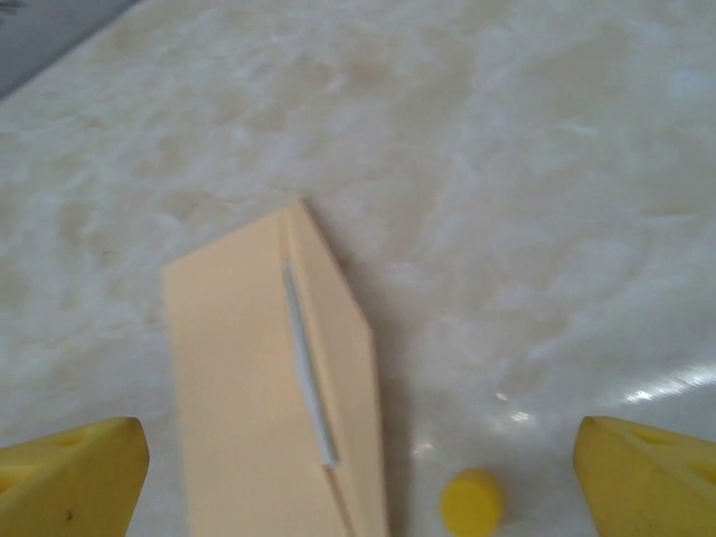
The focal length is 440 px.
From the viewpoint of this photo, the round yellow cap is seven inches away.
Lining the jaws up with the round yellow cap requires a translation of two inches to the right and four inches down.
